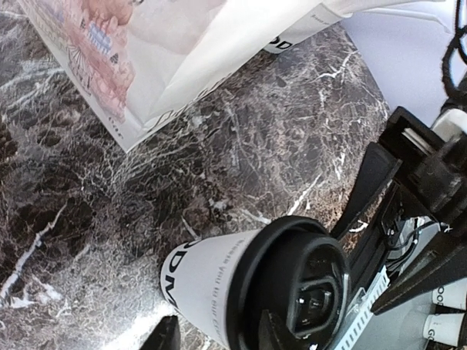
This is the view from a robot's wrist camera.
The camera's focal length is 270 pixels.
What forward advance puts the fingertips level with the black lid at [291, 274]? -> Around 1.5 cm forward.
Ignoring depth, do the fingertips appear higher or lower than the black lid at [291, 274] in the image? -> The fingertips are lower in the image.
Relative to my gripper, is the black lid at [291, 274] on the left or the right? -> I'd say right.
